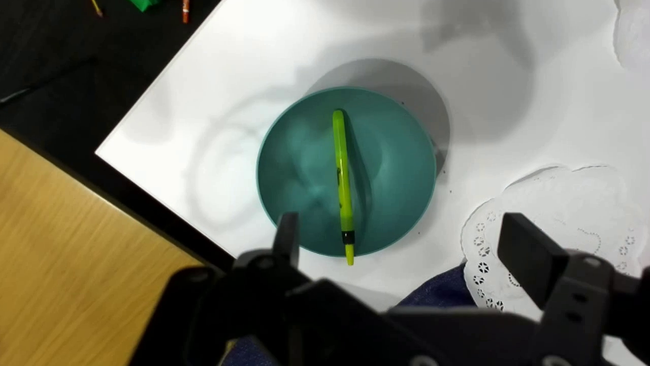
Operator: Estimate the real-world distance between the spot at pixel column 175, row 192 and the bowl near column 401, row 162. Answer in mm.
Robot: 246
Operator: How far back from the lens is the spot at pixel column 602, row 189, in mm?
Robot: 448
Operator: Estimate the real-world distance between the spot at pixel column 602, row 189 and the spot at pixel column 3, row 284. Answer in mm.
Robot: 706
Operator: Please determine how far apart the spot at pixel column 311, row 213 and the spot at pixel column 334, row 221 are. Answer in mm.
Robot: 29
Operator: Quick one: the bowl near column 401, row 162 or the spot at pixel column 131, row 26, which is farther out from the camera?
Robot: spot at pixel column 131, row 26
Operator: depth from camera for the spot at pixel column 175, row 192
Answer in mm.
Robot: 405
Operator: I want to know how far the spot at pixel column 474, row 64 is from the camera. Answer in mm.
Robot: 387
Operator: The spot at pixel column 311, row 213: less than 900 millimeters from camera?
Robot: Yes
